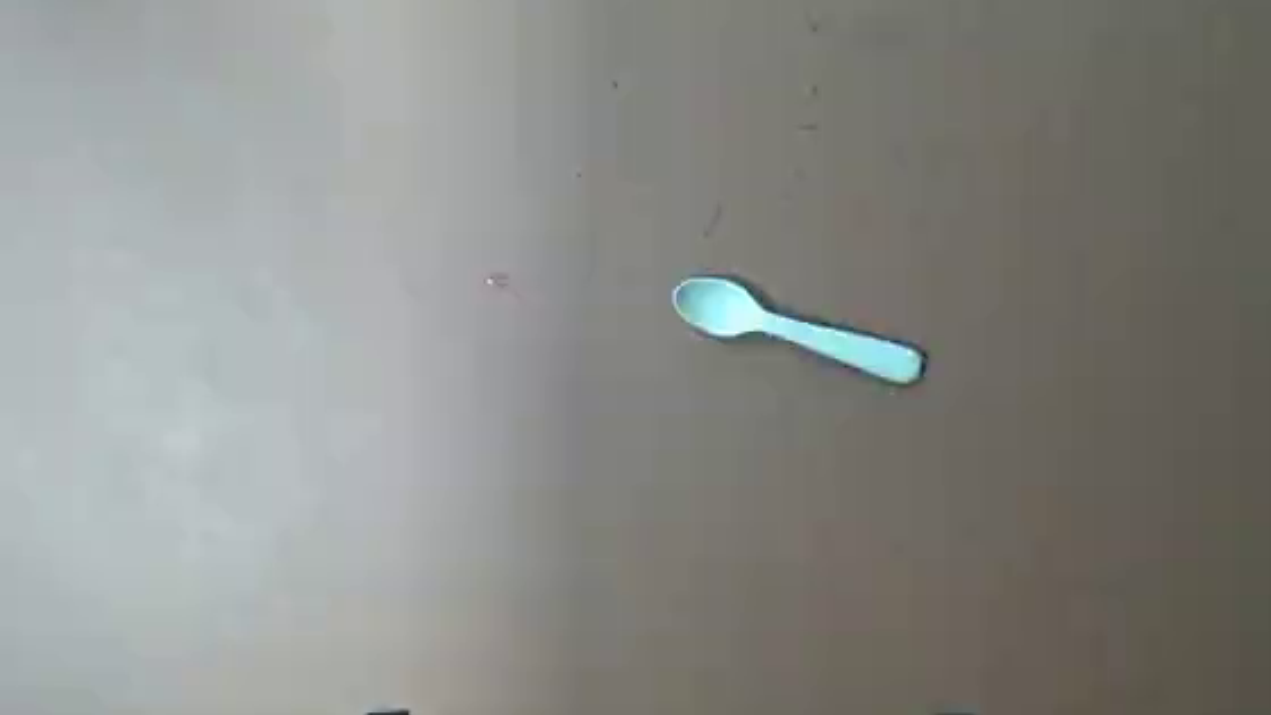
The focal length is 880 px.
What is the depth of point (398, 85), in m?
0.52
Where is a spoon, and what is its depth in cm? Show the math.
Location: (713, 305)
Edges: (672, 295), (923, 359)
Apparent size = √((923 − 672)² + (359 − 295)²) = 259 px
True size ≈ 16.0 cm
Depth = focal length × true size / apparent size = 880 × 16.0 / 259 = 54.4 cm
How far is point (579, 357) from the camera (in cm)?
54.9
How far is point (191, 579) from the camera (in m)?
0.58
